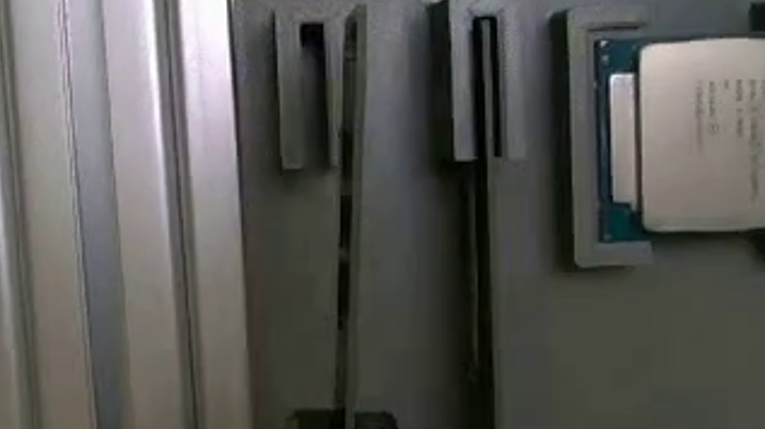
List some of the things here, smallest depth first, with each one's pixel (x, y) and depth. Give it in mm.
- black plastic part: [575, 30], 205 mm
- black plastic part: [310, 46], 215 mm

